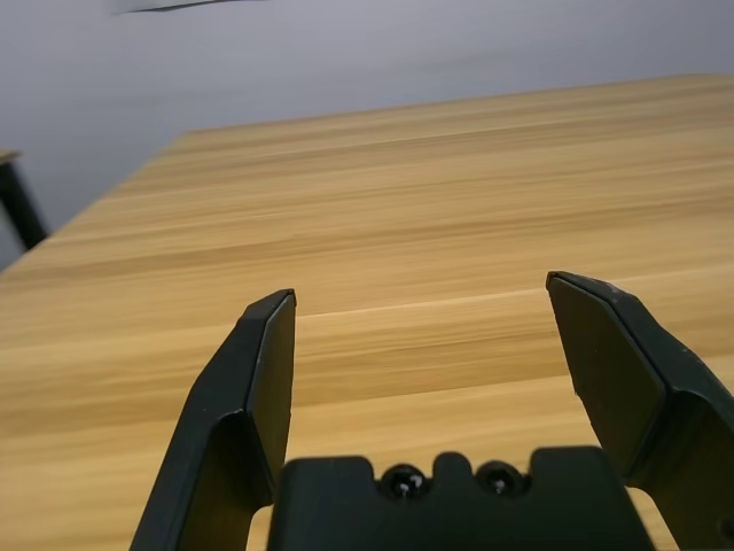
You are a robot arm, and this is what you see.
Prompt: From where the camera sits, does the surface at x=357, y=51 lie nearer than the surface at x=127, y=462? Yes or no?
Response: No

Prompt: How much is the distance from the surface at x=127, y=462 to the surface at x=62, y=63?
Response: Best guess: 0.898 m.

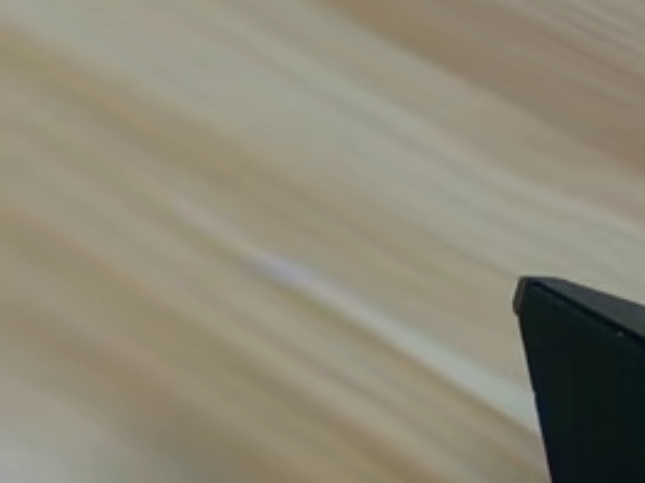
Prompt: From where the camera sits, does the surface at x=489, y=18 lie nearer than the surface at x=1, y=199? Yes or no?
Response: No

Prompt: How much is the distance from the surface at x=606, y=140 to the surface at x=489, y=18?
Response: Best guess: 0.050 m.

